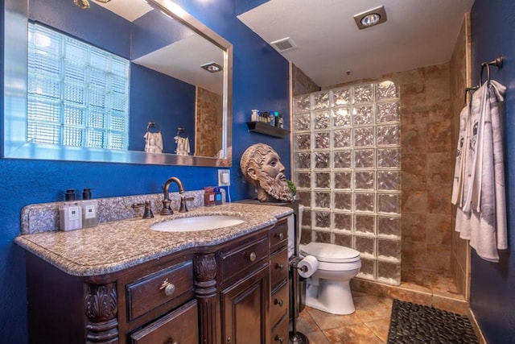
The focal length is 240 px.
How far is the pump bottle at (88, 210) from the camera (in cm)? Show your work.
Opposite edges: (88, 188), (90, 227)
Actual size ≈ 14.8 cm
Apparent size = √((90 - 88)² + (227 - 188)²) = 39 px
Depth = focal length × actual size / apparent size = 240 × 14.8 / 39 = 91.1 cm
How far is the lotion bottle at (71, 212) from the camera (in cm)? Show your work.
Opposite edges: (69, 188), (70, 231)
Actual size ≈ 15.2 cm
Apparent size = √((70 - 69)² + (231 - 188)²) = 43 px
Depth = focal length × actual size / apparent size = 240 × 15.2 / 43 = 84.8 cm
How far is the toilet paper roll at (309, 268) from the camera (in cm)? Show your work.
Opposite edges: (307, 255), (307, 278)
Actual size ≈ 15.5 cm
Apparent size = 278 - 255 = 23 px
Depth = focal length × actual size / apparent size = 240 × 15.5 / 23 = 161.7 cm
